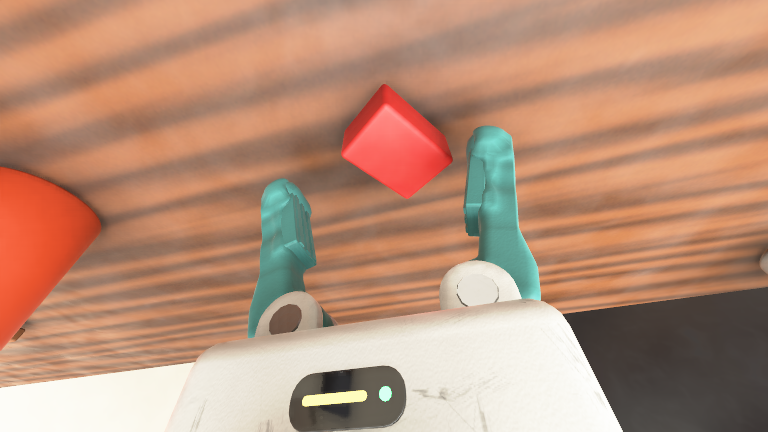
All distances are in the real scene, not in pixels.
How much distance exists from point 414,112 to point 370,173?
0.032 m

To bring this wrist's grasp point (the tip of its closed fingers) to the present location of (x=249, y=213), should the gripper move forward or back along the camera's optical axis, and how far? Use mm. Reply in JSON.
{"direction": "forward", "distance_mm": 46}

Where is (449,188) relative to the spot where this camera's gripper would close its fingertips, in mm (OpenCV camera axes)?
(39, 3, 35)

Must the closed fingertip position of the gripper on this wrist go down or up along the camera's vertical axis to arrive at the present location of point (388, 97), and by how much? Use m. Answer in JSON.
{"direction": "up", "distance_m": 0.027}

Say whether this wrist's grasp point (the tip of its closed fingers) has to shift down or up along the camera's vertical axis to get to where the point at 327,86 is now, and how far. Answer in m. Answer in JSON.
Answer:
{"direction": "up", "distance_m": 0.036}

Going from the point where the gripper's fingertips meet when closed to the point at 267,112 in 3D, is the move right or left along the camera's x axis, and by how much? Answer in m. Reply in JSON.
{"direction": "left", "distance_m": 0.051}

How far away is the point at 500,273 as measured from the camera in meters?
0.065

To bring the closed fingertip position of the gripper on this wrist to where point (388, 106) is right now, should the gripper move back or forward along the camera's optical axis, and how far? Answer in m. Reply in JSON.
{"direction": "back", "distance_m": 0.021}

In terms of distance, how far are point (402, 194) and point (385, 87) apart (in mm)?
47

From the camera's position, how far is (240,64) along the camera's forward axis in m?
0.109

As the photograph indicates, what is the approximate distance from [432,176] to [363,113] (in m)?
0.041

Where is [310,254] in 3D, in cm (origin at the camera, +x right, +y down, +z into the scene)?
(-2.8, 1.5, 10.4)

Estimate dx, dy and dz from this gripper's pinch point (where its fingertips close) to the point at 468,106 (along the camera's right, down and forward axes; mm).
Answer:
(39, -30, 1)

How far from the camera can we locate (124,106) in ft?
0.393

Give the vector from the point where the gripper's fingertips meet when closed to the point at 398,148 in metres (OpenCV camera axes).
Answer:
(0.007, -0.009, -0.009)

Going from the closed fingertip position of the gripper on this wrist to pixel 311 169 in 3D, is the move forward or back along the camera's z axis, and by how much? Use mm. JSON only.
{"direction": "forward", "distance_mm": 24}

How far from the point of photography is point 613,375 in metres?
0.348

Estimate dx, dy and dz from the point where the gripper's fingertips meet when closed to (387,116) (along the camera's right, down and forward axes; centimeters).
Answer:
(0.3, -1.8, -1.9)

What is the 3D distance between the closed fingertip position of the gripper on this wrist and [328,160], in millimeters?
36

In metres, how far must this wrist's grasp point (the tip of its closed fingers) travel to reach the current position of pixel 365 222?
0.060
